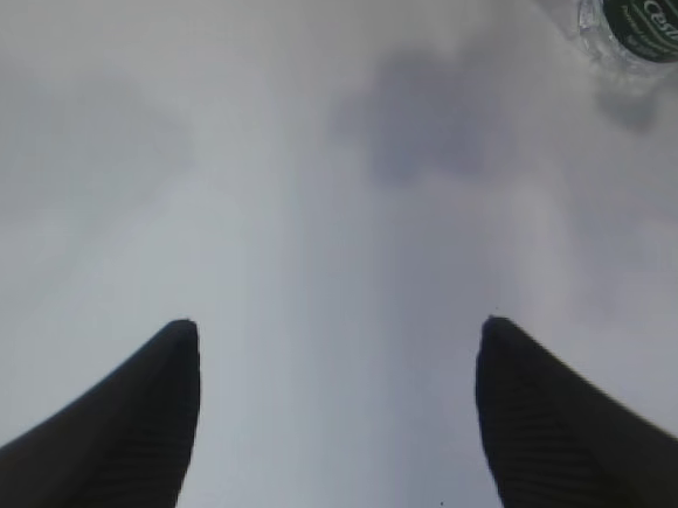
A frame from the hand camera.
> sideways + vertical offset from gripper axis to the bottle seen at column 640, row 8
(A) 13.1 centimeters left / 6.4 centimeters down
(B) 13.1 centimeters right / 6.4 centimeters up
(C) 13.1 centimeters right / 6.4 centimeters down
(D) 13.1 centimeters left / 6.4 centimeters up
(B)
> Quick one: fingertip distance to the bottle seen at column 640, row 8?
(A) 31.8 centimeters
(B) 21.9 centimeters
(B)
